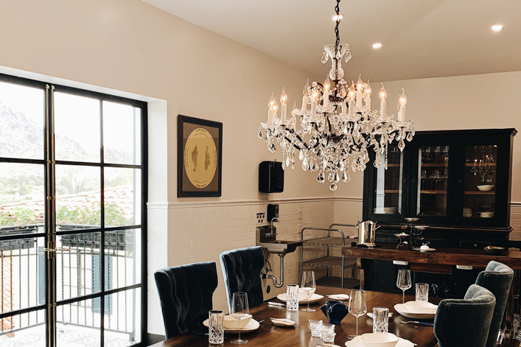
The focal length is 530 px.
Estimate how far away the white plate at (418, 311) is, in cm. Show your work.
Edges: (393, 307), (437, 309)
True span: about 24.0 cm
Apparent span = sqrt((437 - 393)^2 + (309 - 307)^2) = 44 px
Depth = focal length * true span / apparent span = 530 * 24.0 / 44 = 289.1 cm
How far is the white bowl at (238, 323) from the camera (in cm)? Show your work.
Edges: (224, 318), (252, 318)
True span: about 13.8 cm
Apparent span = 252 - 224 = 28 px
Depth = focal length * true span / apparent span = 530 * 13.8 / 28 = 261.2 cm
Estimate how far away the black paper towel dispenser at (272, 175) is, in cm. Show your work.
Edges: (271, 161), (271, 192)
True span: about 36.3 cm
Apparent span = 192 - 161 = 31 px
Depth = focal length * true span / apparent span = 530 * 36.3 / 31 = 620.6 cm
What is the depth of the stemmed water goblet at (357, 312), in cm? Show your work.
Edges: (356, 289), (356, 336)
True span: about 23.6 cm
Apparent span = 336 - 289 = 47 px
Depth = focal length * true span / apparent span = 530 * 23.6 / 47 = 266.1 cm
